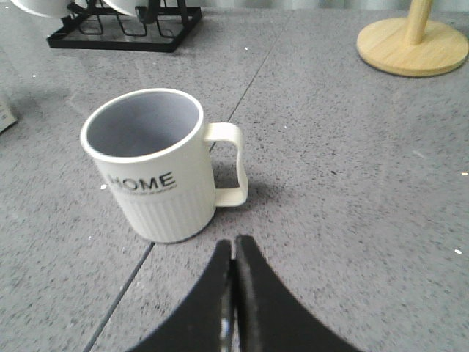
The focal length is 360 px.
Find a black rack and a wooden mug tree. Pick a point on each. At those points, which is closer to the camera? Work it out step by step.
Black rack: at (95, 26), depth ≈ 60.3 cm
Wooden mug tree: at (414, 45), depth ≈ 43.9 cm
Compare the depths: 43.9 < 60.3
Answer: wooden mug tree
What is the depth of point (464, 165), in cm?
31.3
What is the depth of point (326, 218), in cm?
28.8
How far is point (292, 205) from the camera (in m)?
0.301
